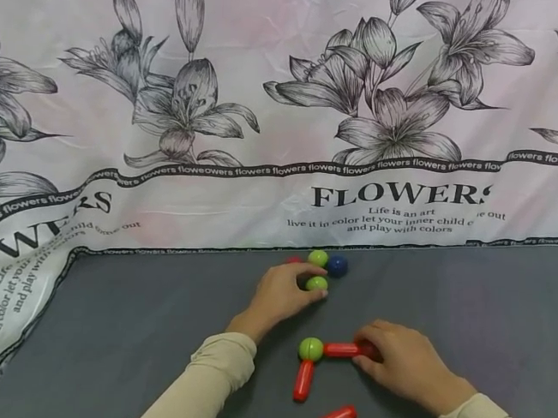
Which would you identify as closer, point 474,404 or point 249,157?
point 474,404

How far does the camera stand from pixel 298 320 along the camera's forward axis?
645 millimetres

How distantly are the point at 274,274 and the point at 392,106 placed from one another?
30.7 cm

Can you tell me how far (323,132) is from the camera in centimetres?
58.0

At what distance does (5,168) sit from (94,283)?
0.253m

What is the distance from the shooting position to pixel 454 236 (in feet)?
2.272

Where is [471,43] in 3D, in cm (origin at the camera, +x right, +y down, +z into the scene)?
(23.9, -22.9, 47.8)

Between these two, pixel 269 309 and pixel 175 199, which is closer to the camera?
pixel 269 309

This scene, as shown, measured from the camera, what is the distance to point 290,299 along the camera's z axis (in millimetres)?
587

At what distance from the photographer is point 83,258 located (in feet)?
2.653

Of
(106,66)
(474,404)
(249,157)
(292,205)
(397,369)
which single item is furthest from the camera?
(292,205)

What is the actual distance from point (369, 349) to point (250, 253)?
0.295 m

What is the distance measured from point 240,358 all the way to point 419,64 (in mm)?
442

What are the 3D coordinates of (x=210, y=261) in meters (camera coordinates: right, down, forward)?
(-0.116, 0.100, 0.766)

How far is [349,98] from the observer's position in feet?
1.778

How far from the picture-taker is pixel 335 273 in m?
0.687

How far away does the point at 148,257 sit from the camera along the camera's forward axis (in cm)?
79.5

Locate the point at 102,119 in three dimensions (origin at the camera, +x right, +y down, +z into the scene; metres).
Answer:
(-0.234, -0.135, 0.598)

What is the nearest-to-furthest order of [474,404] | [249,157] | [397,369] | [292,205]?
[474,404] → [397,369] → [249,157] → [292,205]

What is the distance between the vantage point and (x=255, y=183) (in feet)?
2.129

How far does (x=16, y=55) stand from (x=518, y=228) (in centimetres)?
76.0

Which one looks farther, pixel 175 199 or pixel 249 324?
pixel 175 199

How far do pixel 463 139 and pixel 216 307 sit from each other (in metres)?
0.461
